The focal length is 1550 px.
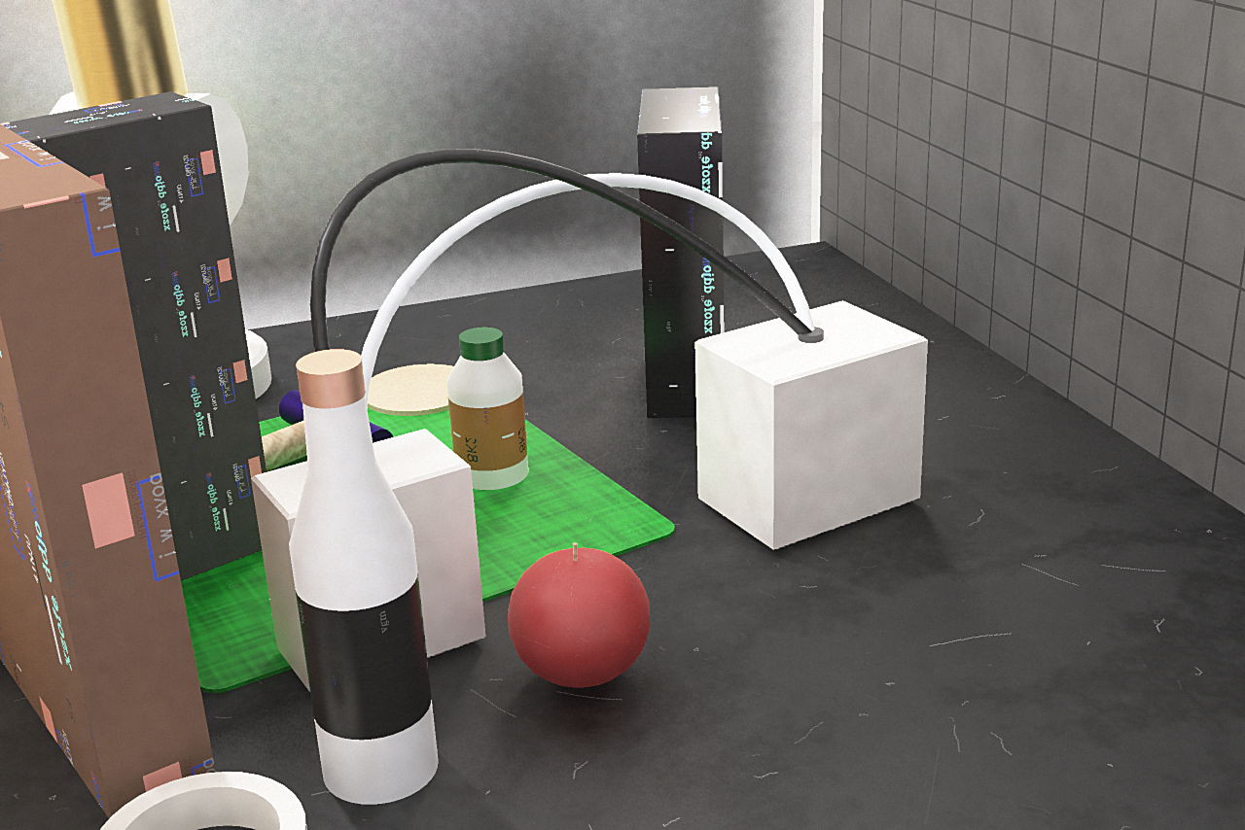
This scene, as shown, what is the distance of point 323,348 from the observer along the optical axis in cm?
84.8

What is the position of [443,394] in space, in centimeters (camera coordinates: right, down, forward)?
(-14.3, -1.7, 123.4)

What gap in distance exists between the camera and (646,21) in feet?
4.878

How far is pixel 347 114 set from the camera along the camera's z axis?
4.679 feet

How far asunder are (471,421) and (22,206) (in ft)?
1.476

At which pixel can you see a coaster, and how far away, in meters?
[410,390], 1.243 meters

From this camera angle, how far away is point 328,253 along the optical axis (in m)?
0.851

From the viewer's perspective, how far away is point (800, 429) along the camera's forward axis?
970 millimetres

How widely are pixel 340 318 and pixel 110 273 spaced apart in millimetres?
731

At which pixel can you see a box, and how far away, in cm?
(667, 262), 113.9 cm

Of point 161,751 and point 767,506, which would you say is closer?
point 161,751

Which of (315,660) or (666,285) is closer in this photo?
(315,660)

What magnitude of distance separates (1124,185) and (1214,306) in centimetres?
11.8

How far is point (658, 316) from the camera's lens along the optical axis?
3.796 ft

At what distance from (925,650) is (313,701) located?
34.9cm

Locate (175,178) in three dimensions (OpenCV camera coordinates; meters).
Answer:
(-0.261, -0.138, 0.904)

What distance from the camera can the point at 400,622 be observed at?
751 millimetres

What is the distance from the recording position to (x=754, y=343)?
1.002m

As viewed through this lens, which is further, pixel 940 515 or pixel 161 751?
pixel 940 515
